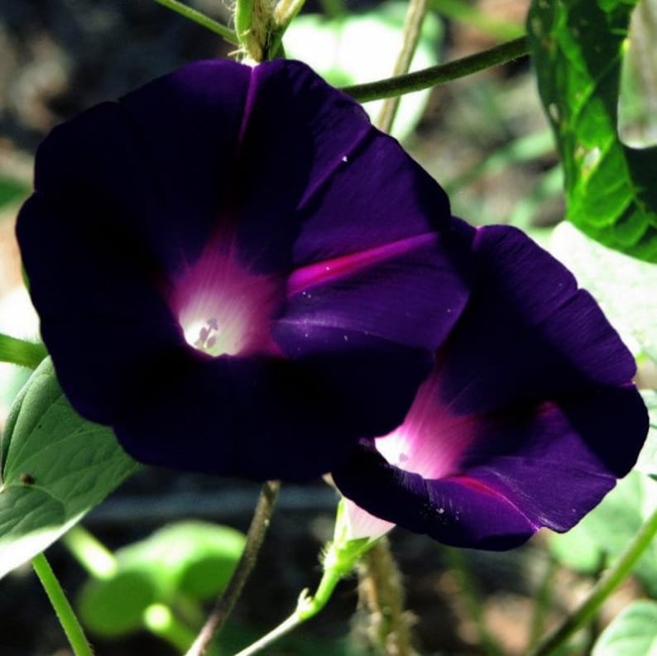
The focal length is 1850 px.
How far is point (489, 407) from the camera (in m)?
0.239
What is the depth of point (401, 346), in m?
0.217
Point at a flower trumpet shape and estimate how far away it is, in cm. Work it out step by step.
Pixel: (238, 269)
Endpoints: (36, 183), (434, 351)
Size in the image = sqrt((434 - 36)^2 + (351 - 183)^2) = 432 px
True size ≈ 5.0 cm
Depth = focal length * true size / size in the image = 1850 * 5.0 / 432 = 21.4 cm
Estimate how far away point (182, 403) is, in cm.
21.1
